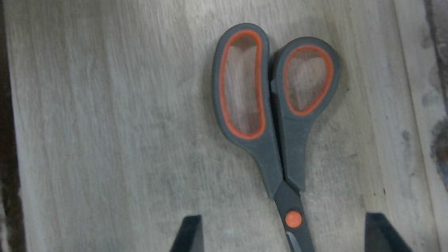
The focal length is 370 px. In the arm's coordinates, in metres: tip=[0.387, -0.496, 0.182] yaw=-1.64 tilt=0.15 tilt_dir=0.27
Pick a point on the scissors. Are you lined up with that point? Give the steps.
Scissors: at (247, 123)
Going straight down, the gripper lands at: (281, 196)
Offset right in the picture ≈ -0.019 m
Offset up in the picture ≈ 0.045 m
Picture right, in the arm's axes = (cos(yaw), sin(yaw)) = (cos(-1.64), sin(-1.64)) = (-0.069, -0.998)
Picture up, in the arm's axes = (-sin(yaw), cos(yaw)) = (0.998, -0.069)
Move = offset right × picture right + offset up × picture up = -0.019 × (-0.069, -0.998) + 0.045 × (0.998, -0.069) = (0.046, 0.016) m
Target = tip + move = (0.387, -0.496) + (0.046, 0.016) = (0.433, -0.480) m
Distance to move = √(0.046² + 0.016²) = 0.049 m
Lined up (within 0.02 m)? 0.049 ≥ 0.02, so no
